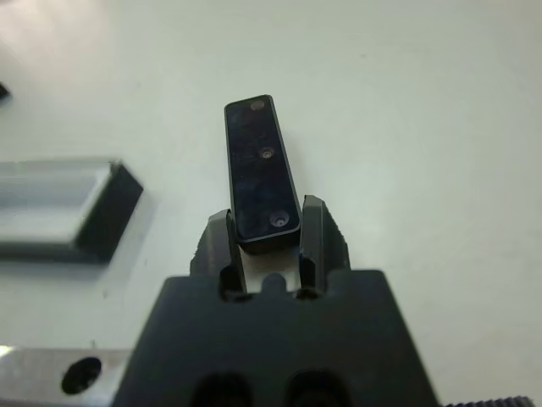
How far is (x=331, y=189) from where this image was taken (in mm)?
122

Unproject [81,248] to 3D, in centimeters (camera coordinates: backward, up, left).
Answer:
(-10.4, -1.3, 8.3)

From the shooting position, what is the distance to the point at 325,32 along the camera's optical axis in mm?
211

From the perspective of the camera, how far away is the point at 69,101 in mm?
204

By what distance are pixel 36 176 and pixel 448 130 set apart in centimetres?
21.6

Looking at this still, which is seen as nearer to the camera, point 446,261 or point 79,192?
point 446,261

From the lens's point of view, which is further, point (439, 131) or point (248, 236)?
point (439, 131)

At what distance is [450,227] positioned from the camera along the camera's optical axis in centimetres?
10.3

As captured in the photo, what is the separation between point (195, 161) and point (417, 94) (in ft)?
0.458

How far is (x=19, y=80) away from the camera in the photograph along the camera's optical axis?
0.812 ft

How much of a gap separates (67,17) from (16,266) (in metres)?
0.414

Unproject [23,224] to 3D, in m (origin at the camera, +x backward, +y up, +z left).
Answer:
(-0.128, -0.003, 0.134)

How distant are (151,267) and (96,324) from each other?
0.095 ft

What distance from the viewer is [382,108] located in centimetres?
14.9

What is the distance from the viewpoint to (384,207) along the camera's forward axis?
4.44 inches

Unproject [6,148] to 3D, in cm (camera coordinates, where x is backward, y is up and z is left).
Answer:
(-18.1, 5.2, 20.5)

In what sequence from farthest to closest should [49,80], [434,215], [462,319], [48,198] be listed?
[49,80]
[48,198]
[434,215]
[462,319]

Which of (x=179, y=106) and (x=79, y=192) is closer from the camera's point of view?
(x=79, y=192)

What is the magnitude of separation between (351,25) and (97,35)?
0.919 ft

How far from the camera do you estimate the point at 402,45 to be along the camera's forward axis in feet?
0.610

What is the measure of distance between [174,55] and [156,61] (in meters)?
0.017

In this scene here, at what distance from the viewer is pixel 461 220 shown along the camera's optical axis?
0.104m

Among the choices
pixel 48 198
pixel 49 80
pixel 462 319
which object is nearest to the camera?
pixel 462 319
